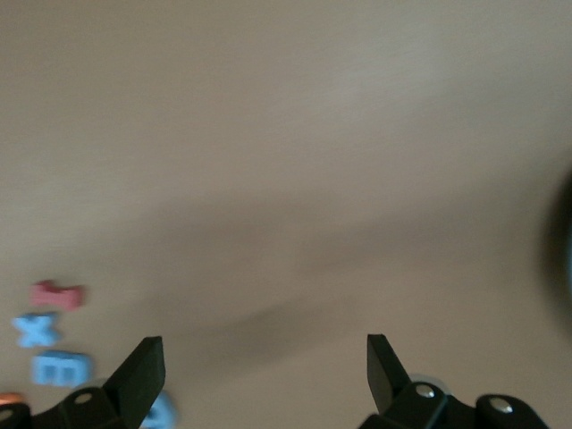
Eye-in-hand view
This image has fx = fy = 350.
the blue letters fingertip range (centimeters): 19.4
